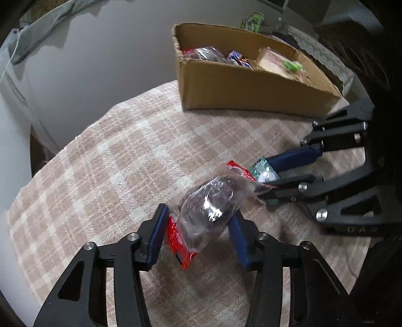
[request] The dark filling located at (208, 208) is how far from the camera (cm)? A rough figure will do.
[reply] 9 cm.
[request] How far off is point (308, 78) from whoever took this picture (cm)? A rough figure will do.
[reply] 21 cm.
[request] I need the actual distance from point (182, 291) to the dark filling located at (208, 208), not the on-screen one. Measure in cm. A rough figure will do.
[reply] 8 cm.
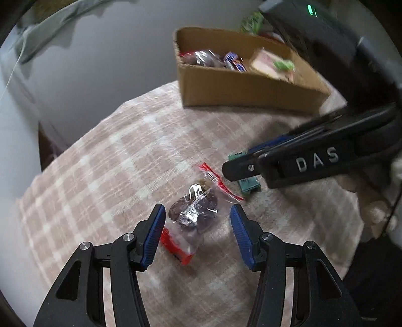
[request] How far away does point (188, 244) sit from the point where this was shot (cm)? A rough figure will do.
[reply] 13 cm.
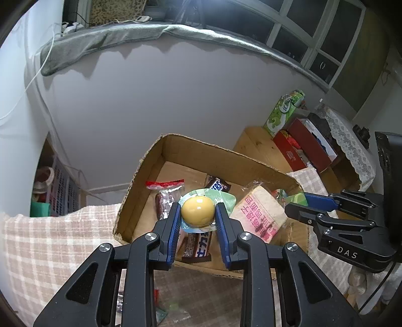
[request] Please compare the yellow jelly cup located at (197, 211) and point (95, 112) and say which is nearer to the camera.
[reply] The yellow jelly cup located at (197, 211).
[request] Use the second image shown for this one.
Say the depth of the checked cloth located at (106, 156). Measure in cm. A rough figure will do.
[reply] 16 cm.
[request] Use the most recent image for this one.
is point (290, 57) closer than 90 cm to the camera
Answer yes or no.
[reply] No.
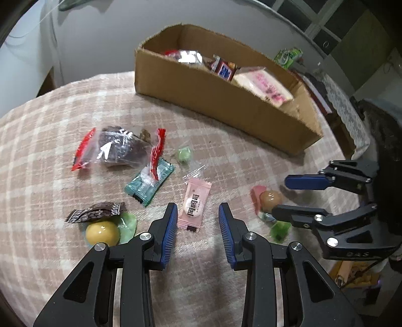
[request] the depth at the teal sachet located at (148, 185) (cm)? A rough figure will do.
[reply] 13 cm.
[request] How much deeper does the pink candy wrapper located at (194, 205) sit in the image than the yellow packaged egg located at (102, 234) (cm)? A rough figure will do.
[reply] 5 cm.
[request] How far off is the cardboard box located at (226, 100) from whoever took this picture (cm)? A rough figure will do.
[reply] 15 cm.
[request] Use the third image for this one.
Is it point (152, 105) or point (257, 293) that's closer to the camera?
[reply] Point (257, 293).
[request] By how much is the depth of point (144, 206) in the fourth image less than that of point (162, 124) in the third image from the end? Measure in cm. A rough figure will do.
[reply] 5 cm.
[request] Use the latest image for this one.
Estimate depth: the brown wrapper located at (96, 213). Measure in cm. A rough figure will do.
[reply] 9 cm.
